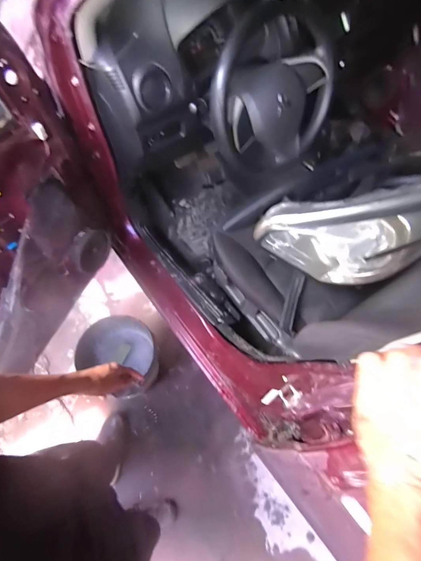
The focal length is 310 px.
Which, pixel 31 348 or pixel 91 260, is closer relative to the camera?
pixel 31 348

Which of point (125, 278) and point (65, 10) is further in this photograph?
point (125, 278)

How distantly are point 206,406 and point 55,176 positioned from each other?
1.085 meters

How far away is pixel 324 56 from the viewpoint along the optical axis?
32.23 inches

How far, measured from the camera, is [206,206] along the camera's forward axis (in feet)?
4.850

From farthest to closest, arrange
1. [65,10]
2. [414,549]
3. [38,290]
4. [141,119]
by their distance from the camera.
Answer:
1. [38,290]
2. [141,119]
3. [65,10]
4. [414,549]

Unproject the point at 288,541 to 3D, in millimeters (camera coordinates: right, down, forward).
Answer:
(281, 949, 1095)

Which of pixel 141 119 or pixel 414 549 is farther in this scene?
pixel 141 119

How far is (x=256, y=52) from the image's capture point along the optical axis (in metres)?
0.903

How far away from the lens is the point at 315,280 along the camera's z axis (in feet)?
3.145

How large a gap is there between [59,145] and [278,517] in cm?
145.1

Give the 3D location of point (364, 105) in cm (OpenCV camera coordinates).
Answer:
(72.9, -83.1, 159.3)

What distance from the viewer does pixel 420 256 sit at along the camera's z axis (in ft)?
2.786

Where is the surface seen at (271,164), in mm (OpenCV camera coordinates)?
(156, -298, 844)

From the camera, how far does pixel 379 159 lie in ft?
3.229

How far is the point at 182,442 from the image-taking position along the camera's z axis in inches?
49.98

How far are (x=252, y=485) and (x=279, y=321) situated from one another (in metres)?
0.694

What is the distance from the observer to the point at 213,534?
1.106 meters

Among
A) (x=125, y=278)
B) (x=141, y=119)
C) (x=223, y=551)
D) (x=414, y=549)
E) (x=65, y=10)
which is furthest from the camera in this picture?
(x=125, y=278)

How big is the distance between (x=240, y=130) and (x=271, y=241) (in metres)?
0.315

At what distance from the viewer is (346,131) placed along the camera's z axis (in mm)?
1215

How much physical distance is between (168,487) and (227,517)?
0.806 ft

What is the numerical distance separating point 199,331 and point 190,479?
0.598 m
